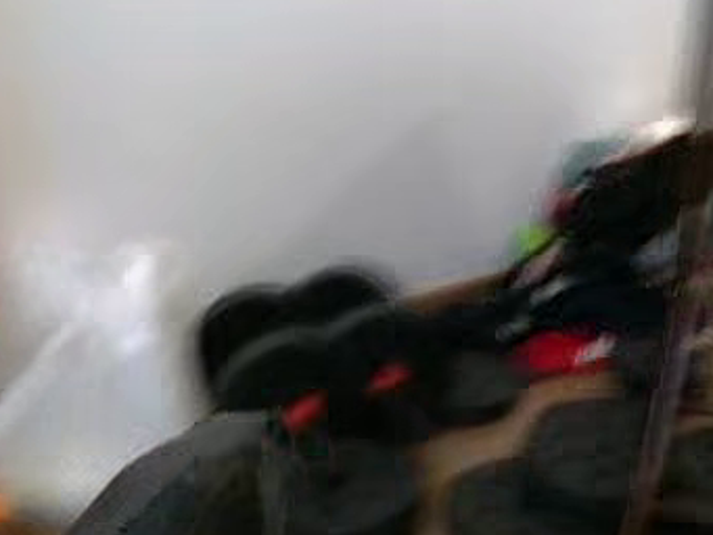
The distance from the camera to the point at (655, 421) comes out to 80.7cm.
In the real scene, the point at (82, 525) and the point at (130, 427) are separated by 92.1cm, point to point.
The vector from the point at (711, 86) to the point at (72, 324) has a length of 71.7cm.
